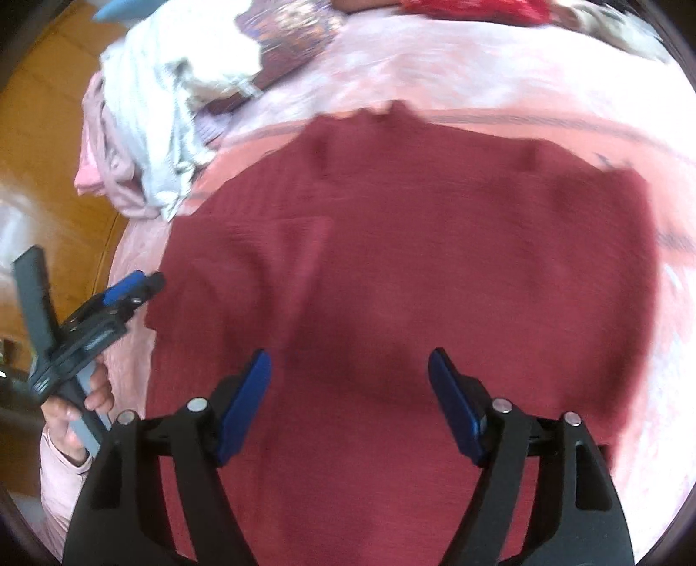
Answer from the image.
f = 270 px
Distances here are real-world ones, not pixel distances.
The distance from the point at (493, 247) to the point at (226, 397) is 15.6 centimetres.
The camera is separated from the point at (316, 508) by 14.4 centimetres.
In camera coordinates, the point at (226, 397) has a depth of 7.8 centimetres.
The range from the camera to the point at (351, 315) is 17.7 centimetres.
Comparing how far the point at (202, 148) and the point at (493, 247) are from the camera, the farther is the point at (202, 148).
